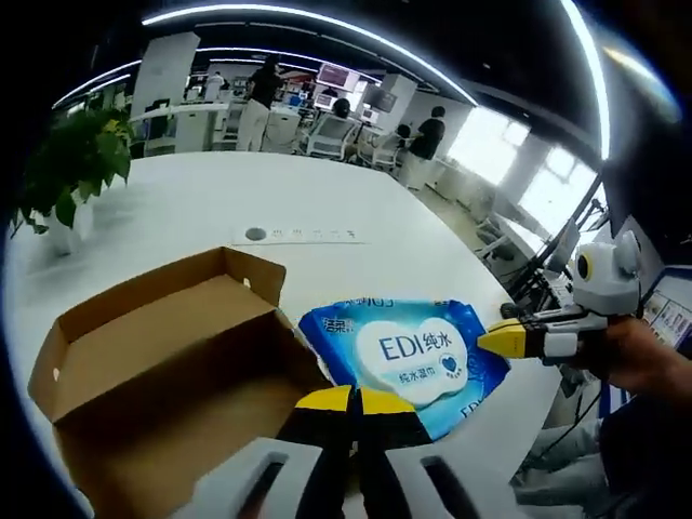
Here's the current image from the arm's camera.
The point at (x=461, y=412) lies at roughly 13.7 cm from the camera.
The point at (x=304, y=91) has a depth from the camera of 428.7 cm.
The photo places the point at (x=216, y=287) at a depth of 24.5 cm.
Measured point to point, the point at (x=304, y=91) and the point at (x=524, y=383) are 675.5 cm apart.
Seen from the camera, of the point at (x=524, y=383) and the point at (x=496, y=244) the further one is the point at (x=496, y=244).
